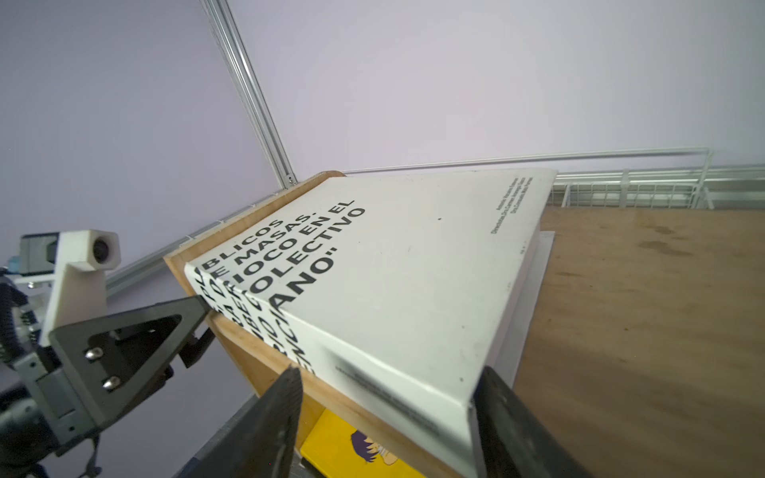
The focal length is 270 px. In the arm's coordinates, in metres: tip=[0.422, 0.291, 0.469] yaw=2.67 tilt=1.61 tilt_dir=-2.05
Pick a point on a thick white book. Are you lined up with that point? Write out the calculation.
Thick white book: at (375, 279)
Going straight down, the gripper lands at: (383, 383)
Gap right in the image ≈ 0.001 m
Gap up in the image ≈ 0.038 m
Image right, in the arm's axes = (cos(yaw), sin(yaw)) = (cos(2.67), sin(2.67)) = (-0.891, 0.454)
Image up, in the arm's axes = (-sin(yaw), cos(yaw)) = (-0.454, -0.891)
Move = gap right · image right + gap up · image up = 0.001 · (-0.891, 0.454) + 0.038 · (-0.454, -0.891) = (-0.018, -0.033) m
Target = tip + move = (0.422, 0.291) + (-0.018, -0.033) = (0.404, 0.258) m
Length of the move = √((-0.018)² + (-0.033)²) = 0.038 m
Lined up (within 0.02 m)? 0.038 ≥ 0.02, so no
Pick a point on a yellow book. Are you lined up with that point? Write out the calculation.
Yellow book: at (344, 453)
Going straight down, the gripper lands at: (383, 383)
Gap right in the image ≈ -0.097 m
Gap up in the image ≈ 0.101 m (measured in the arm's xy plane; from this camera angle, the point appears below the landing spot)
Image right, in the arm's axes = (cos(yaw), sin(yaw)) = (cos(2.67), sin(2.67)) = (-0.891, 0.454)
Image up, in the arm's axes = (-sin(yaw), cos(yaw)) = (-0.454, -0.891)
Move = gap right · image right + gap up · image up = -0.097 · (-0.891, 0.454) + 0.101 · (-0.454, -0.891) = (0.041, -0.134) m
Target = tip + move = (0.422, 0.291) + (0.041, -0.134) = (0.463, 0.157) m
Length of the move = √(0.041² + (-0.134)²) = 0.140 m
Lined up (within 0.02 m)? 0.140 ≥ 0.02, so no
